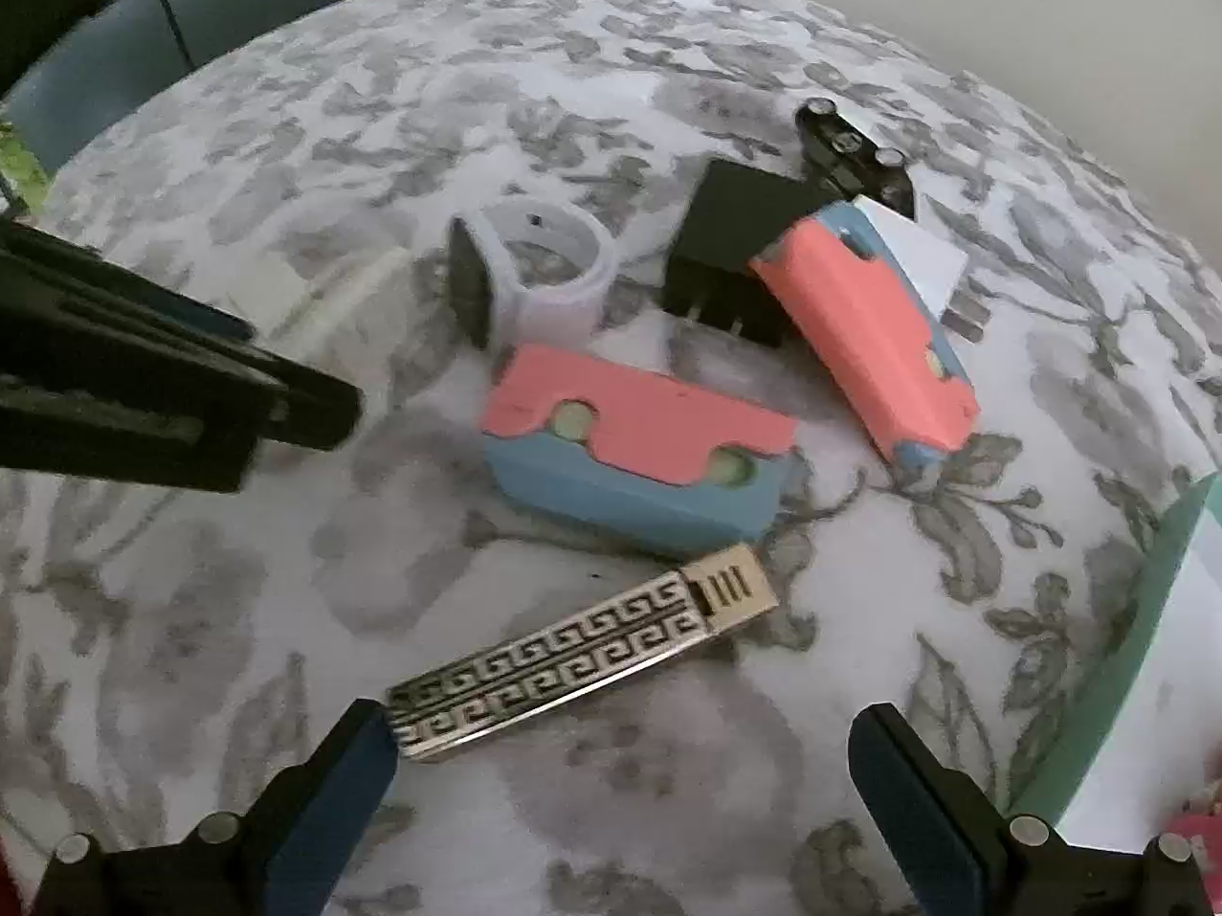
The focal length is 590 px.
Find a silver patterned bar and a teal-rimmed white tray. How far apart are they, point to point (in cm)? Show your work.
Silver patterned bar: pixel (580, 668), depth ≈ 11.3 cm
Teal-rimmed white tray: pixel (1116, 678), depth ≈ 10.1 cm
Offset across the image ≈ 12.7 cm
Depth offset = 11.3 − 10.1 = 1.2 cm
Straight-line distance = √(offset across the image² + depth offset²) = √(12.7² + 1.2²) = 12.8 cm
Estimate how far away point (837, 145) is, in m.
0.175
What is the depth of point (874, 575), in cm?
13.6
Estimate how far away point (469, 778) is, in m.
0.118
